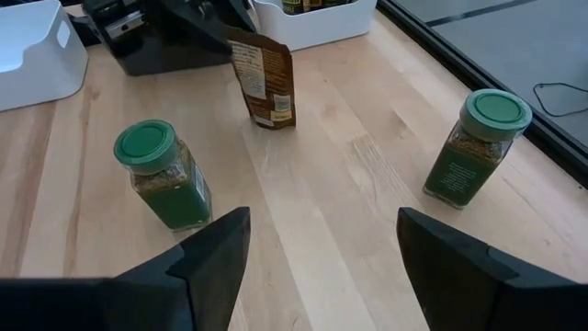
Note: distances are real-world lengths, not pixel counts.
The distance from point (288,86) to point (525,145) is 27 centimetres.
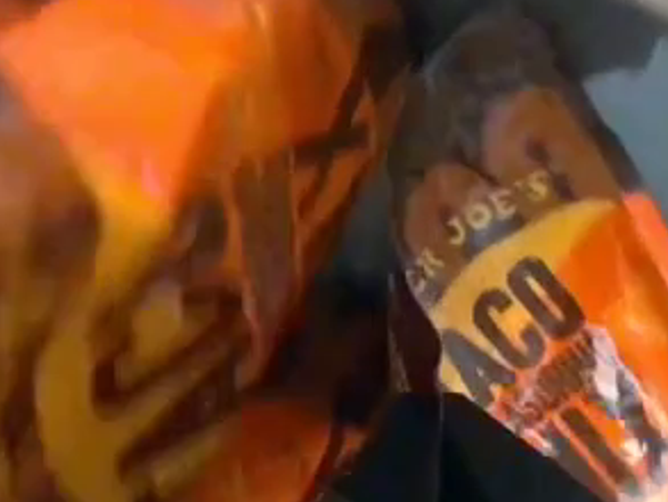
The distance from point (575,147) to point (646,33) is 2 centimetres.
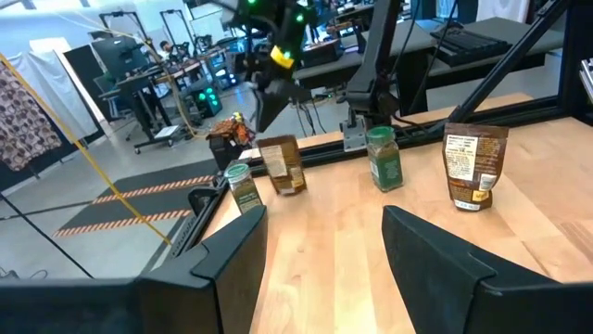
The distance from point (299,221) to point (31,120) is 591 centimetres.
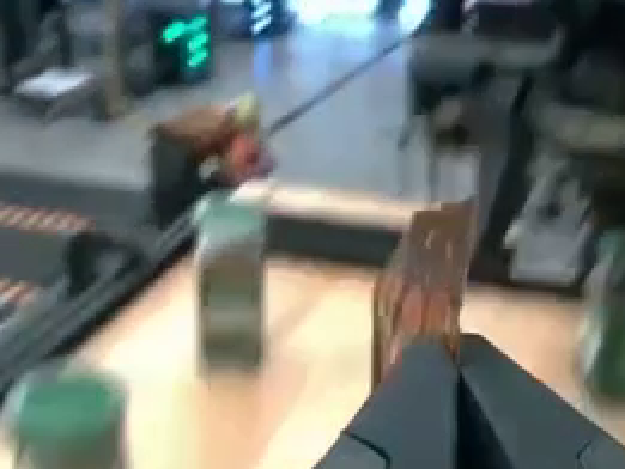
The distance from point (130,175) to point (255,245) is 300 centimetres.
